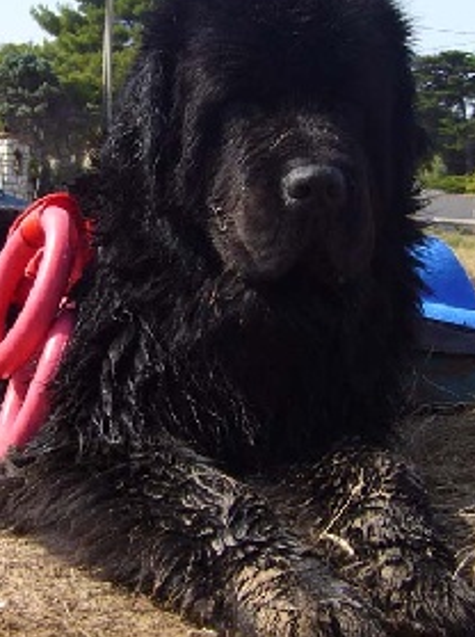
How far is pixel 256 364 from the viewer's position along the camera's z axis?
3.47 meters

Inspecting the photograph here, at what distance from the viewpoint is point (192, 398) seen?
3467 mm

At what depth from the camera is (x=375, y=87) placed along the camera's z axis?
3522mm

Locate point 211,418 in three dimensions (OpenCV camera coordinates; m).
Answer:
(-0.07, 0.27, 3.48)

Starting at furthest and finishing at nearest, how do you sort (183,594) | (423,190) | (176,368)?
1. (423,190)
2. (176,368)
3. (183,594)

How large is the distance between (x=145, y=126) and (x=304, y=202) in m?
0.71

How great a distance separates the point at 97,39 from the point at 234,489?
36964 mm

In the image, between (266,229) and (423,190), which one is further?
(423,190)

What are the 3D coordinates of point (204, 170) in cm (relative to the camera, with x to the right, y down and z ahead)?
(-9, -40, 341)

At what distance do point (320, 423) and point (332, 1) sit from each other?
3.78 ft

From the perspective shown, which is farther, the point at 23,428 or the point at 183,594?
the point at 23,428

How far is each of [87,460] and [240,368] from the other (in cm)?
47

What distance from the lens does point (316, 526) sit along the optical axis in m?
3.24

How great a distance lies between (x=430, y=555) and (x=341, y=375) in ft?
2.46

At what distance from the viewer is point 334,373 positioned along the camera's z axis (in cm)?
357

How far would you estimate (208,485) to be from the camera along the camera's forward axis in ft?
10.2

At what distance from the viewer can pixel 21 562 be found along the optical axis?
10.3 ft

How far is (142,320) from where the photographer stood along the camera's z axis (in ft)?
11.6

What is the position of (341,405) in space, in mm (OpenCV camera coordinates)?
(288, 240, 3612)

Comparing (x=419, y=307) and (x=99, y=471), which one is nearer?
(x=99, y=471)

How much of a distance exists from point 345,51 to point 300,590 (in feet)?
4.78

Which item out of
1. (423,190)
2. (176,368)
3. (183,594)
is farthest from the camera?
(423,190)

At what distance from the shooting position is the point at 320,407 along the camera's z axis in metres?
3.57
